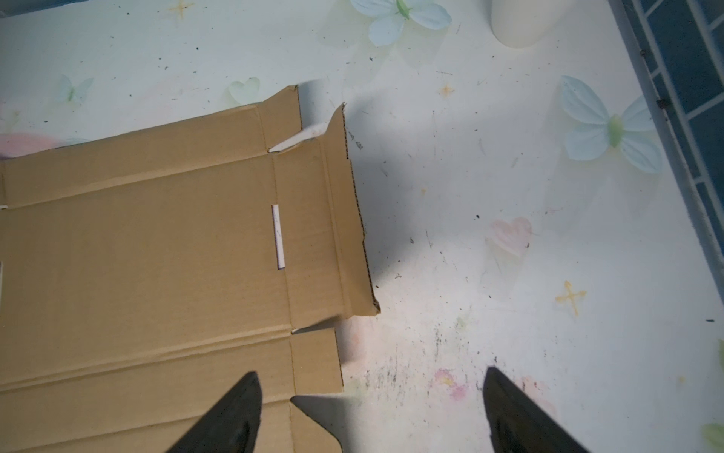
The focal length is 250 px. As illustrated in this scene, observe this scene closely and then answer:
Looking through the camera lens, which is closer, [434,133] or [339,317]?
[339,317]

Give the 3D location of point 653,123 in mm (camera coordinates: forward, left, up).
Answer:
(242, -275, 100)

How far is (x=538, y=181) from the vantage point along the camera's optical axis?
0.782ft

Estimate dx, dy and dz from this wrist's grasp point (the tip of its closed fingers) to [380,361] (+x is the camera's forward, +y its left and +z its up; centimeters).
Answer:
(12.1, -1.2, -5.0)

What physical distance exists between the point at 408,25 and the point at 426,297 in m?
0.271

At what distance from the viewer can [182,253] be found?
243 millimetres

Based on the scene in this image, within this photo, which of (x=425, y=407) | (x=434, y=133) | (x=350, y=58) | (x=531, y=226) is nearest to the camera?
(x=425, y=407)

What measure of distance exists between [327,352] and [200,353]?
11.9 cm

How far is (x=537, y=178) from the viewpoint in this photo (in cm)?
23.9

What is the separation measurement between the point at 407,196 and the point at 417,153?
43mm

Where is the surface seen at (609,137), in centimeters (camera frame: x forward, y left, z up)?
(24.2, -23.3, 8.6)

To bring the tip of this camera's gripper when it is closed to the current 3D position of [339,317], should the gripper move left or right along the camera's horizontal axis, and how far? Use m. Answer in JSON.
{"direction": "left", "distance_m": 0.023}

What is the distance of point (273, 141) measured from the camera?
26.1 centimetres

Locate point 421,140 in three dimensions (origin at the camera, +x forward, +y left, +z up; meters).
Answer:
(0.252, -0.055, 0.086)

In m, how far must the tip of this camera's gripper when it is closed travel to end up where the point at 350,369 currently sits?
0.135

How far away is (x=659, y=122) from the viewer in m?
0.242

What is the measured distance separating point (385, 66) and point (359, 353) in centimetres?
26.9

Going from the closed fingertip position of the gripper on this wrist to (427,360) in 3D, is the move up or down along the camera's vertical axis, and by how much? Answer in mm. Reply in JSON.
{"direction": "down", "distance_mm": 48}

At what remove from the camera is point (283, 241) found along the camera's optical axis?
0.240 m

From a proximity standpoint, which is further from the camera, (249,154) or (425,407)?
(249,154)

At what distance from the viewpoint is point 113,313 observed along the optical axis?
0.776 feet

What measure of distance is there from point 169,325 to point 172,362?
3.0 cm

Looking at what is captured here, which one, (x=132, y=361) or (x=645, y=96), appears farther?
(x=645, y=96)

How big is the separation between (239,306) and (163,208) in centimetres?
12.4

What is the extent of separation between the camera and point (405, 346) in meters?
0.217

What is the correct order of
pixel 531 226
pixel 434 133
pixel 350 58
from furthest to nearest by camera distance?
pixel 350 58 → pixel 434 133 → pixel 531 226

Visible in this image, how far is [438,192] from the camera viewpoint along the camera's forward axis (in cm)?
24.1
